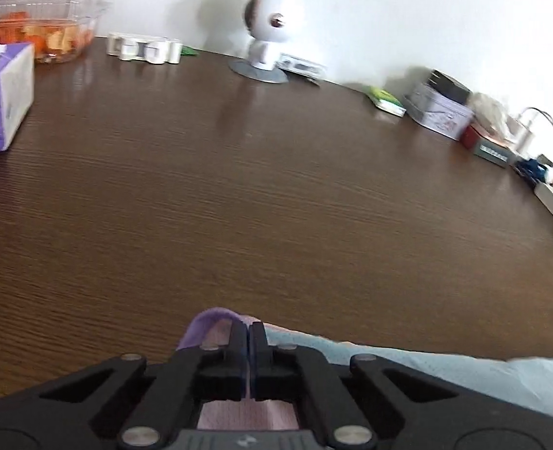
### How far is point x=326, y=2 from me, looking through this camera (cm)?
It's about 50.0 cm away.

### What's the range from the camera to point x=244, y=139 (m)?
Approximately 0.334 m.

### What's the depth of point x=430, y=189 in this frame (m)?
Around 0.384 m.

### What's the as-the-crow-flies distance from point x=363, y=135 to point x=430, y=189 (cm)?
About 10.7 cm, straight-line.

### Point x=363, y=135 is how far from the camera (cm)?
Roughly 43.2 cm from the viewpoint.

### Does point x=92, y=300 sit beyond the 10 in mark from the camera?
no

